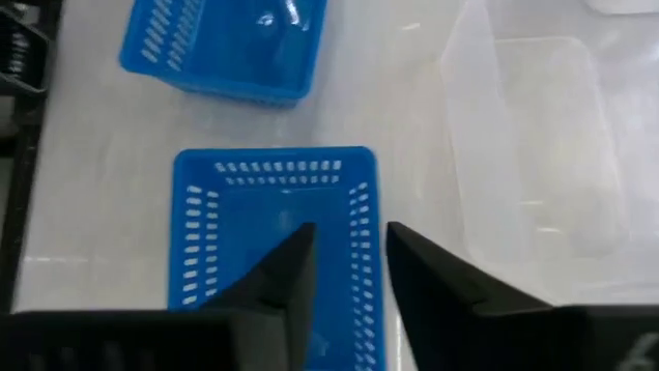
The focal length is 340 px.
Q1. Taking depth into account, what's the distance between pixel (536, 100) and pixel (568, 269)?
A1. 12.7 centimetres

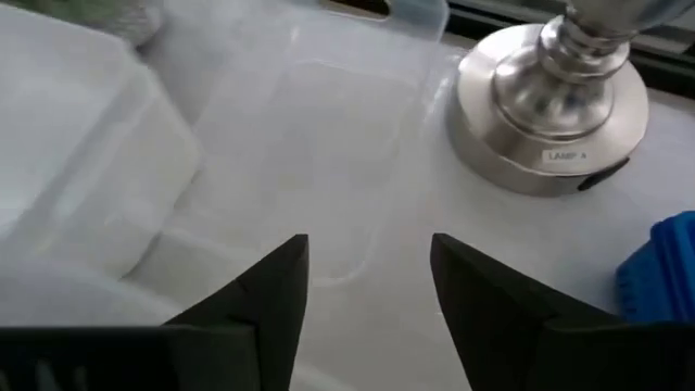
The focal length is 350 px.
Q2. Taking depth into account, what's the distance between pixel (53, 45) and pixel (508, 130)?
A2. 27.3 centimetres

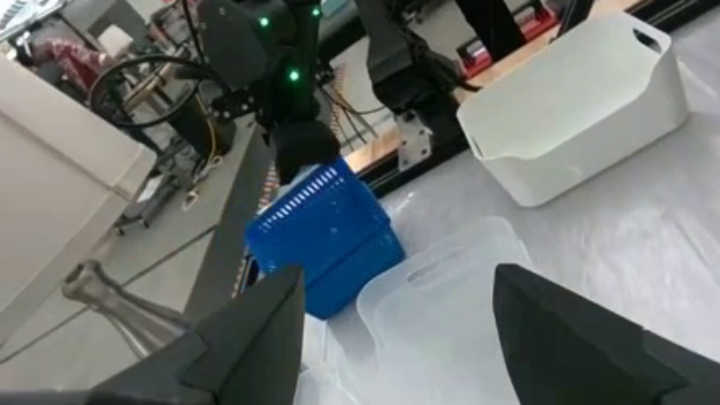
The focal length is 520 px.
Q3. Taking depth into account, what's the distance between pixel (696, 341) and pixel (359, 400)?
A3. 29.0 centimetres

